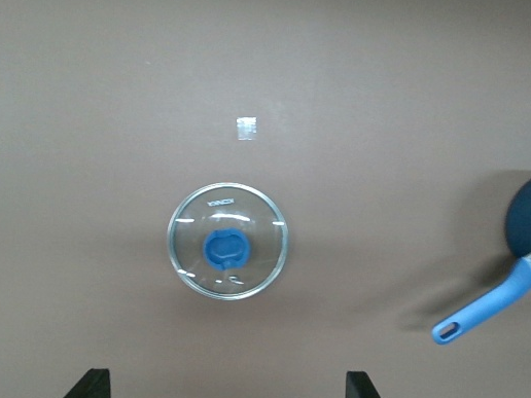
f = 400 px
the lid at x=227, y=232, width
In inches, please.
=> 6.8 inches.
